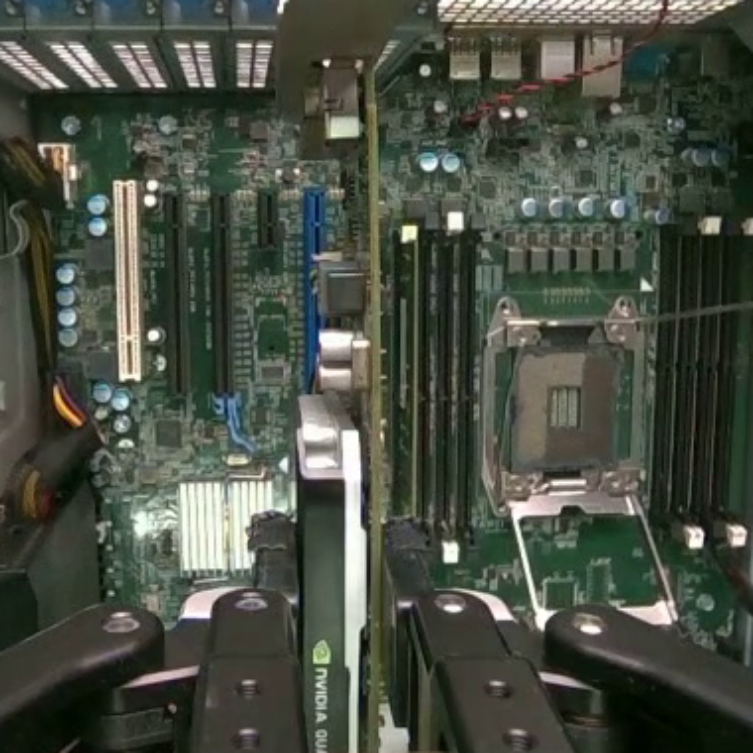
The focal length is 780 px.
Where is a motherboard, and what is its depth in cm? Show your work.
Pixel: (565, 224)
Opposite edges: (61, 349), (748, 341)
Size in pixels = sqrt((748 - 61)^2 + (349 - 341)^2) = 687 px
Real size ≈ 31.8 cm
Depth = focal length * real size / size in pixels = 780 * 31.8 / 687 = 36.1 cm
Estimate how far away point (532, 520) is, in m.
0.367
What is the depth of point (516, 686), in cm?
8.5
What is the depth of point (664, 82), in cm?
35.2
